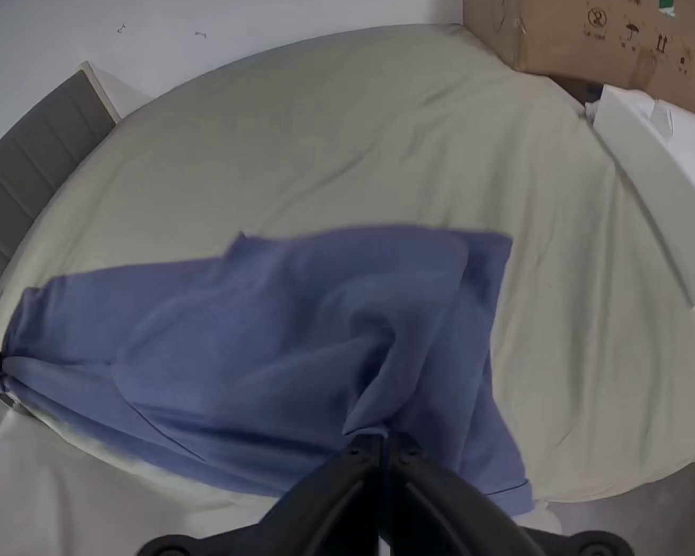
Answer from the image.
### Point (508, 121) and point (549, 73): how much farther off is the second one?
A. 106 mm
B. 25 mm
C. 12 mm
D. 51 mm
A

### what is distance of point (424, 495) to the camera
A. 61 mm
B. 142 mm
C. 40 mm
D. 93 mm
A

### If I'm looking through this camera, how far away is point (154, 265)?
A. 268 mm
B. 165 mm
A

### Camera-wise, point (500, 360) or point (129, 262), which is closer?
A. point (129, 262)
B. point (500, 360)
B

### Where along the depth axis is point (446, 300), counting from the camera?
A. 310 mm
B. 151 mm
B

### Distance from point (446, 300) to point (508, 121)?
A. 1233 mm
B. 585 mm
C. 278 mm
C

